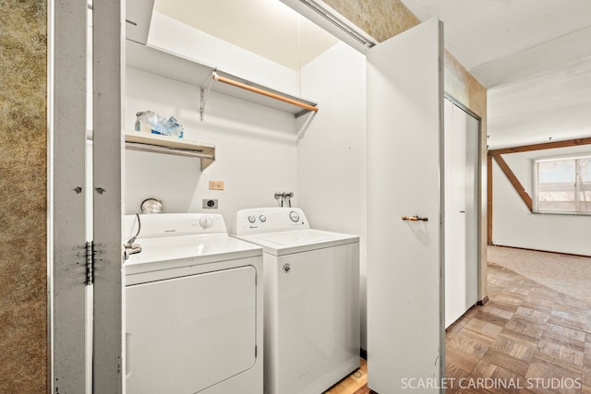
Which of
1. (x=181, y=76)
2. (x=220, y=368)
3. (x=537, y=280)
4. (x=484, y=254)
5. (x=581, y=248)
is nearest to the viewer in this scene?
(x=220, y=368)

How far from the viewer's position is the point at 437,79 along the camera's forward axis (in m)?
1.28

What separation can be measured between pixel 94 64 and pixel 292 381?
5.54 ft

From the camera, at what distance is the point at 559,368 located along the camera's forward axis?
5.67 ft

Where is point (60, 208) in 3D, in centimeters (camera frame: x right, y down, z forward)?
(-48, 2, 50)

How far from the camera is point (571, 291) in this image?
3.17 m

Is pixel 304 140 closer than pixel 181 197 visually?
No

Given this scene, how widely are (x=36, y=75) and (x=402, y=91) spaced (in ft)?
4.93

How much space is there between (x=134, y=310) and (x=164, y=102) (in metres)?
1.44

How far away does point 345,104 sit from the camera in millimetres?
2105

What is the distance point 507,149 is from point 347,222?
20.2ft

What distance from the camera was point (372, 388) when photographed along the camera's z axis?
155cm

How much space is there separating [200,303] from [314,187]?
149cm

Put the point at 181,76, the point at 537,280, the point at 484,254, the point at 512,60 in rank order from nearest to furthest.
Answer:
the point at 181,76
the point at 512,60
the point at 484,254
the point at 537,280

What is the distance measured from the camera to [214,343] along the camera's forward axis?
3.98ft

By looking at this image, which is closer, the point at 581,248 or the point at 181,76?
the point at 181,76

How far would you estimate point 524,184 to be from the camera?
5.79 meters

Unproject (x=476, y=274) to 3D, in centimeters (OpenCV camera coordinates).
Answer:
(200, 86, 273)

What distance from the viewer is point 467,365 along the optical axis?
179 centimetres

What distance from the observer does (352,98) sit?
6.75 ft

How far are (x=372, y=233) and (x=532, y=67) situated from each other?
2449mm

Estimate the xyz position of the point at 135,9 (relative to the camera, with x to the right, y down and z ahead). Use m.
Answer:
(-0.77, -0.90, 1.18)
